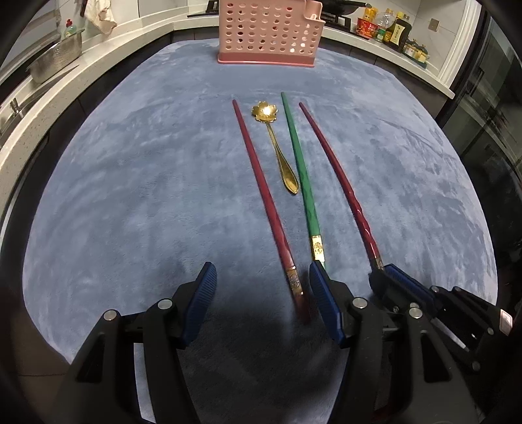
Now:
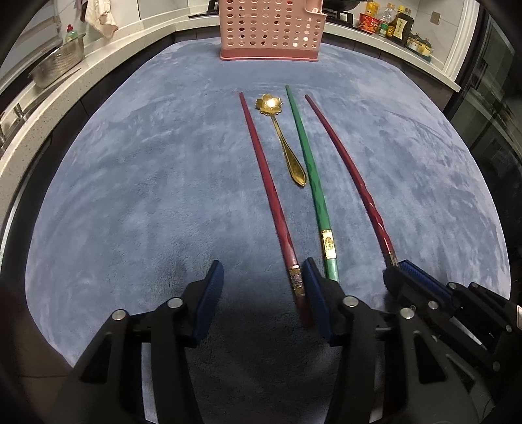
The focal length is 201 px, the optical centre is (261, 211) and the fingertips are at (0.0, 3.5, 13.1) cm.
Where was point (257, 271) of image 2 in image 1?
[251, 272]
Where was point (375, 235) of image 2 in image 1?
[362, 240]
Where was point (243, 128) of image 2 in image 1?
[239, 135]
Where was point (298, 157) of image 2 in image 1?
[290, 165]
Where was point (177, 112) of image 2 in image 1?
[175, 116]
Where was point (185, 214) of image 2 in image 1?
[184, 217]
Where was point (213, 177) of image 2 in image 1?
[211, 182]
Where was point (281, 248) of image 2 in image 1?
[278, 250]
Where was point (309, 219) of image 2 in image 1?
[300, 225]
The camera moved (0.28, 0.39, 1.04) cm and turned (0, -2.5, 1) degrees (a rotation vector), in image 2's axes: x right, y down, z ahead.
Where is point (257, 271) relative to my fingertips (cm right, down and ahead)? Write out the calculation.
Match in image 1: (251, 272)
Lens distortion: small
Without the rotation = (251, 272) rotated by (0, 2.5, -1) degrees = (261, 272)
Parallax in x = 261 - 257 = 4 px, too small to triangulate
Depth by eye ≈ 12.1 cm
Right of the camera = (x - centre x) · depth / focal length = (257 - 261) · 12.1 / 201 = -0.2 cm
Down from the camera = (y - centre y) · depth / focal length = (271 - 211) · 12.1 / 201 = 3.6 cm
Offset = (right, down, depth) - fingertips = (-0.2, 3.6, 12.1) - (0.0, 3.5, 13.1) = (-0.2, 0.1, -1.0) cm
Would the fingertips close on that exact spot? yes
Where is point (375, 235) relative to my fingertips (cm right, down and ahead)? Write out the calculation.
Match in image 1: (362, 240)
Lens distortion: too large to triangulate
Depth by eye ≈ 13.4 cm
Right of the camera ≈ 8.6 cm
Down from the camera ≈ 1.8 cm
Offset = (right, down, depth) - fingertips = (8.6, 1.8, 13.4) - (0.0, 3.5, 13.1) = (8.6, -1.7, 0.3) cm
Would the fingertips close on that exact spot? no
